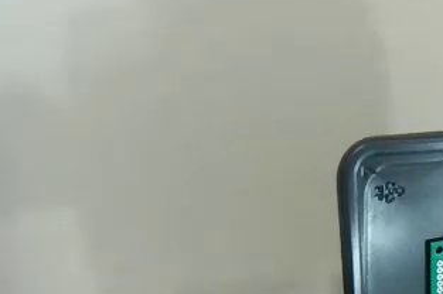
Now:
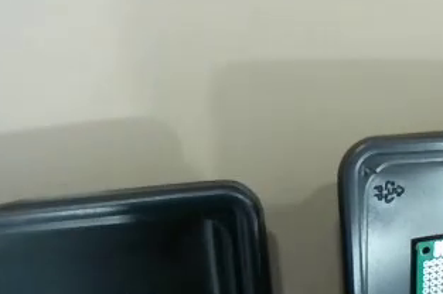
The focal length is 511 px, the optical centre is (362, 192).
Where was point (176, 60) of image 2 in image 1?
out of view
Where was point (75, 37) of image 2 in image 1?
out of view
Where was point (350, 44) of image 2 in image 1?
out of view
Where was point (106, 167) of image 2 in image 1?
out of view
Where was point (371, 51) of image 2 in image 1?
out of view
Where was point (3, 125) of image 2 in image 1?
out of view
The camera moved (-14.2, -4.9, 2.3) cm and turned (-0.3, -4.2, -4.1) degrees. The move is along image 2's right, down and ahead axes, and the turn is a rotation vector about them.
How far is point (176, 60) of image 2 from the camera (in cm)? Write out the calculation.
Match in image 1: out of view, so can't triangulate
Estimated depth ≈ 14.0 cm
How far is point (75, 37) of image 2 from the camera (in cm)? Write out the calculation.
Match in image 1: out of view, so can't triangulate
Estimated depth ≈ 12.9 cm
